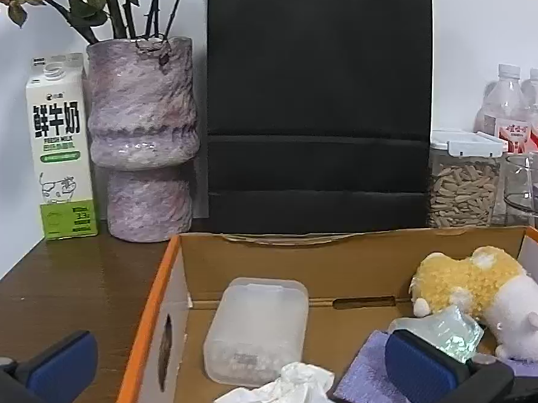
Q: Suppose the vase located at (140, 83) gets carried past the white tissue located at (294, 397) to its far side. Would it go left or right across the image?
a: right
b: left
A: a
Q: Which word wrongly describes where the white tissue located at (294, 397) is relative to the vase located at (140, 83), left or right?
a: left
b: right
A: a
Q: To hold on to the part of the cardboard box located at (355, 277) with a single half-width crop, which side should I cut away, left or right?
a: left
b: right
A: a
